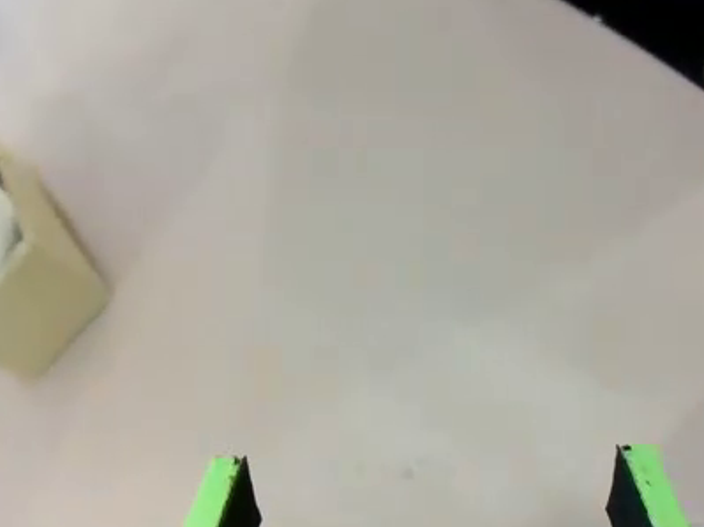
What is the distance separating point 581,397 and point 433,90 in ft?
0.720

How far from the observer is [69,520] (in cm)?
35.2

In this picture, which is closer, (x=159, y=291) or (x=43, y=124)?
(x=159, y=291)

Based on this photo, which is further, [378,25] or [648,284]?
[378,25]

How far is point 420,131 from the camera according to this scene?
403 millimetres

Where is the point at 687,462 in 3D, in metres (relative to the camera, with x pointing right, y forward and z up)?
(0.174, 0.290, -0.102)

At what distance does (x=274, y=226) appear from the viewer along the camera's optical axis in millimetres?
399

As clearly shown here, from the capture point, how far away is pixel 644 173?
35.8 centimetres

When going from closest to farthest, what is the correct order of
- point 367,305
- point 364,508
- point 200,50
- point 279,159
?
point 364,508 → point 367,305 → point 279,159 → point 200,50

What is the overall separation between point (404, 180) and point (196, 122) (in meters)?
0.164

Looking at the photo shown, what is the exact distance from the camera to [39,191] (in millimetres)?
437

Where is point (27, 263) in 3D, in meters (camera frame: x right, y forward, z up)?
(-0.187, 0.337, 0.002)

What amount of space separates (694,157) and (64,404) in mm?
430

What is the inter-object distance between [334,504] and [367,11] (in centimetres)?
34.4

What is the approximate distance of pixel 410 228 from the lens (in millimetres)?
377

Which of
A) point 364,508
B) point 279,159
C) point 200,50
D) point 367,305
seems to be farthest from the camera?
point 200,50

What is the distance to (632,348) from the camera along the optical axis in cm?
32.1

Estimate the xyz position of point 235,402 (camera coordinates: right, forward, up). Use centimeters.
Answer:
(-6.8, 35.9, -7.9)

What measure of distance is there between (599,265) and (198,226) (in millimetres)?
250

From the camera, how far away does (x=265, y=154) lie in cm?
42.3

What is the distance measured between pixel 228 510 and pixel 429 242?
0.269m

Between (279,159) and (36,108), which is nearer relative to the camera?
(279,159)

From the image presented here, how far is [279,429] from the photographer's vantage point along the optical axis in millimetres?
347
